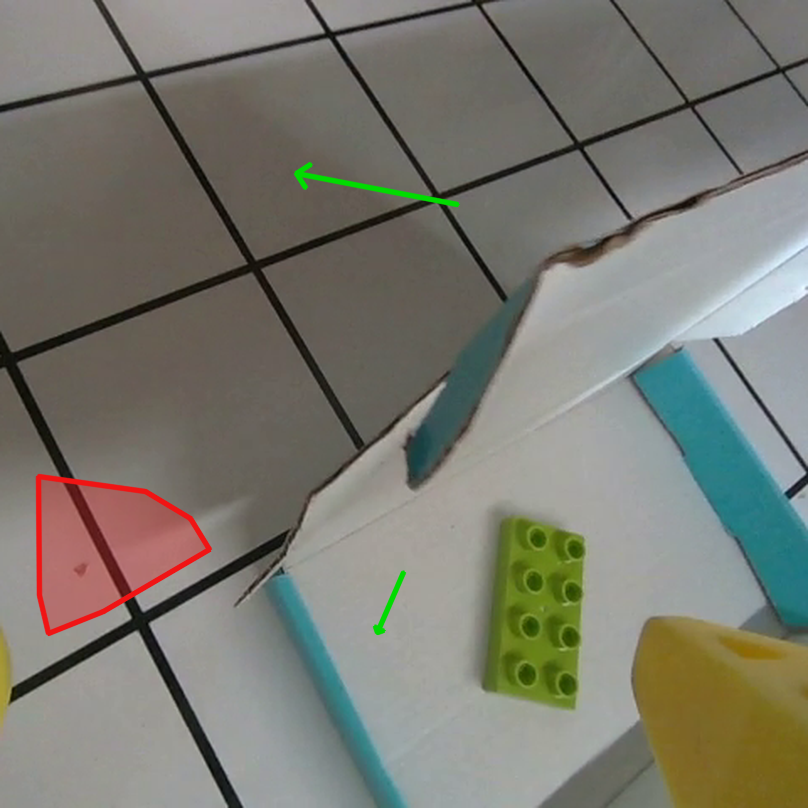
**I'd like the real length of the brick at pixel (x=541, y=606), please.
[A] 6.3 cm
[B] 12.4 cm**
[A]

